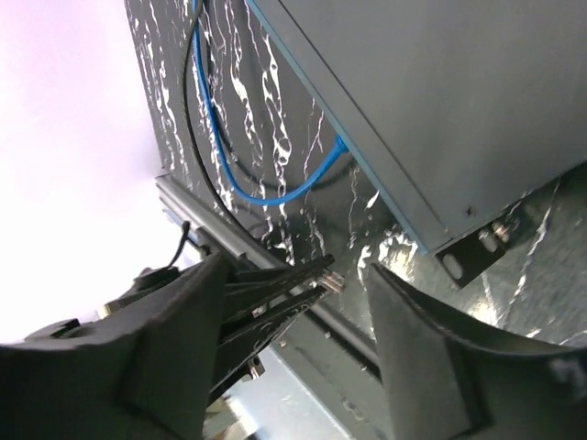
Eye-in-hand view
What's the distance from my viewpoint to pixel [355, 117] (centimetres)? Around 17.1 centimetres.
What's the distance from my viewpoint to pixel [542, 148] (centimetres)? Around 11.1 centimetres.
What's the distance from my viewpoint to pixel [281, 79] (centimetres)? Around 27.9 centimetres.
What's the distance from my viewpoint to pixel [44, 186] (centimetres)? Around 59.5 centimetres.
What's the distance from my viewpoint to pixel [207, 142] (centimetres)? Around 43.8 centimetres.
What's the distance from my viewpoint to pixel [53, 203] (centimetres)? Around 61.6 centimetres.
